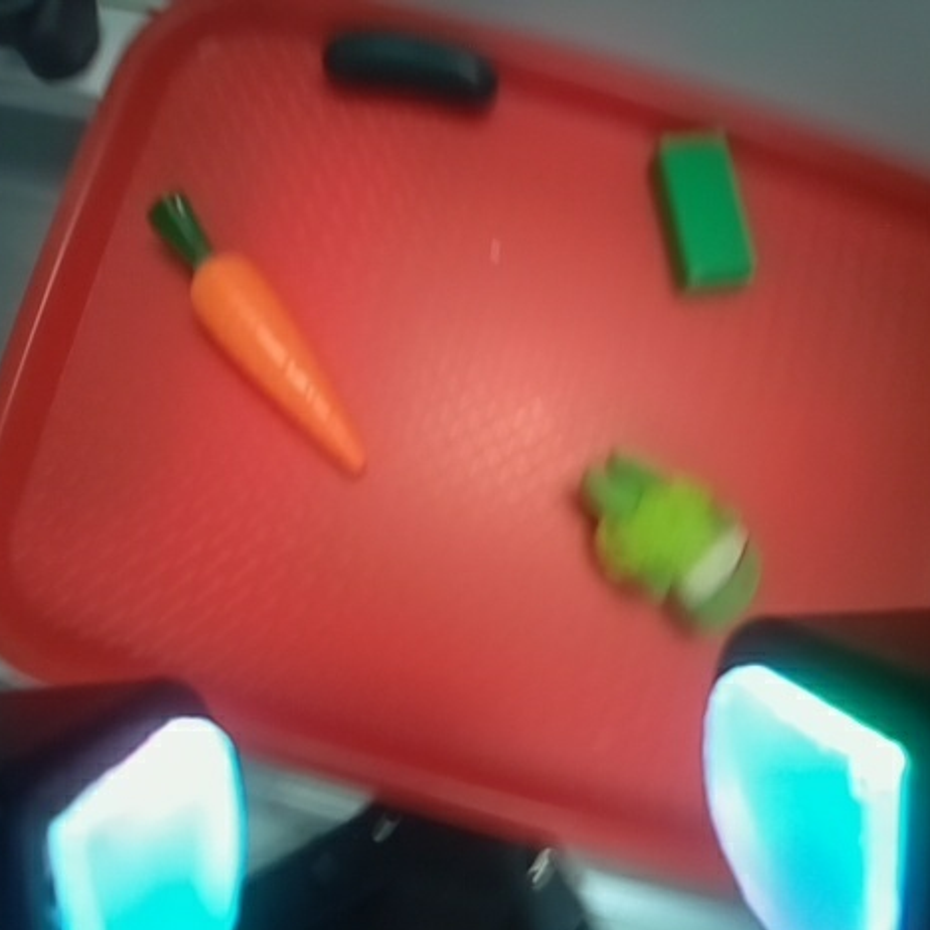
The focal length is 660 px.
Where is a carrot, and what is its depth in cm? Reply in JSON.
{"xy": [239, 309], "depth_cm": 23.7}
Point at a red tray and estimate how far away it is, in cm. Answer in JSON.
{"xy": [406, 630], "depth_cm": 24.8}
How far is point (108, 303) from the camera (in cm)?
25.2
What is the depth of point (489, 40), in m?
0.26
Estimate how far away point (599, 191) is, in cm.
26.6
